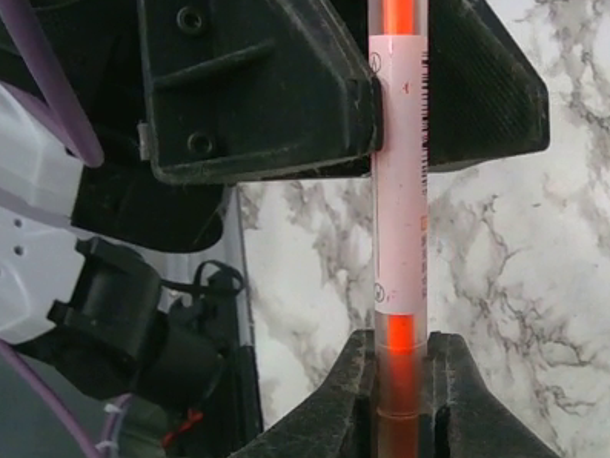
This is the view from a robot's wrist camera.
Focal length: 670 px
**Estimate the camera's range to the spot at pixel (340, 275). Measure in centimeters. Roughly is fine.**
roughly 51cm

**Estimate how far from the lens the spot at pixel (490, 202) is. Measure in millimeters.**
roughly 446mm

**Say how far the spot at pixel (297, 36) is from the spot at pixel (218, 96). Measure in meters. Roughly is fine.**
roughly 0.05m

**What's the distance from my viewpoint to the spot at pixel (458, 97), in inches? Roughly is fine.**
roughly 6in

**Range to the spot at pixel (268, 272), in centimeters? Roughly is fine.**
roughly 57cm

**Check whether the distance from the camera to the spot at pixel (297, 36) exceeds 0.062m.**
yes

